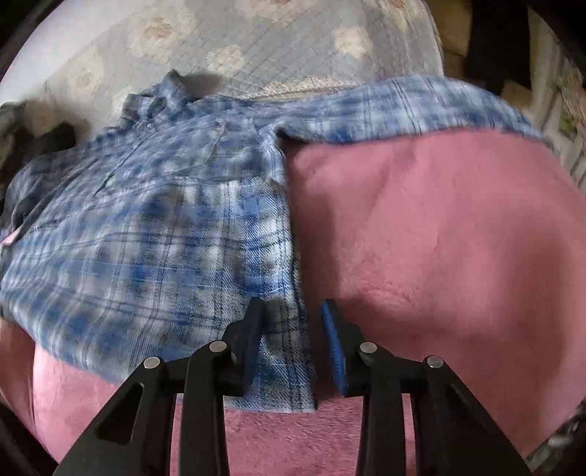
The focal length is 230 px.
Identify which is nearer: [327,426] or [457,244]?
[327,426]

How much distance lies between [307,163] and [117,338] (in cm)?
21.6

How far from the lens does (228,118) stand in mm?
313

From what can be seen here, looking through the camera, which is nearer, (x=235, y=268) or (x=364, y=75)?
(x=235, y=268)

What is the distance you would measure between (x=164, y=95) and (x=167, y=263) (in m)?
0.47

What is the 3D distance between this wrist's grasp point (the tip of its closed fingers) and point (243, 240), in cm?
5.4

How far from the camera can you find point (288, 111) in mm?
298

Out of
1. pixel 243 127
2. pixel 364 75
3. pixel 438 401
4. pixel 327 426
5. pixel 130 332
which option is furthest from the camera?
pixel 364 75

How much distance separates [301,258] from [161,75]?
1.899ft

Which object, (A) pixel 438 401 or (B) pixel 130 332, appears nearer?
(A) pixel 438 401

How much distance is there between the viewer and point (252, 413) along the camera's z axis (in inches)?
3.53

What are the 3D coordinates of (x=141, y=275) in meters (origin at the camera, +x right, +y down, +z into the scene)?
(-0.104, 0.021, 0.130)

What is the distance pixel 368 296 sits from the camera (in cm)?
12.2

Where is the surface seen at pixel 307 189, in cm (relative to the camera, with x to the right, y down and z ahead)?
(1.3, -4.7, 18.5)

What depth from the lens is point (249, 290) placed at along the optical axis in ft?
0.41

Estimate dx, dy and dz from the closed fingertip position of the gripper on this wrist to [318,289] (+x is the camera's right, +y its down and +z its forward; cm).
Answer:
(1.4, -1.1, 0.1)

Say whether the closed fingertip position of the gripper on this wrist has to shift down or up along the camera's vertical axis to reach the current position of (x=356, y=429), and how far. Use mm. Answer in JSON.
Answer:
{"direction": "down", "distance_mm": 52}

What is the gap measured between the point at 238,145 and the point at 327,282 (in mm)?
193

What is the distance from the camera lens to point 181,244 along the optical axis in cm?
14.6

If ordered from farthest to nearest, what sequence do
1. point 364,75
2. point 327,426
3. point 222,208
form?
point 364,75 > point 222,208 > point 327,426

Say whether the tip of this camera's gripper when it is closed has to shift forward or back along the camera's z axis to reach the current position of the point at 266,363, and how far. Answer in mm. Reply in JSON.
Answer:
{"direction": "back", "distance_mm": 34}

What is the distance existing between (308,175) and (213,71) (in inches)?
16.82

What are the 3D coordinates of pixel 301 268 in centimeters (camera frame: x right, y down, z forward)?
(0.6, 1.4, 13.9)

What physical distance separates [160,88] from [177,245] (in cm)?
48.8

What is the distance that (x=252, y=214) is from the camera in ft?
0.52

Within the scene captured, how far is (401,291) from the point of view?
118mm

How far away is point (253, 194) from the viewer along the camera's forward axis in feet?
0.55
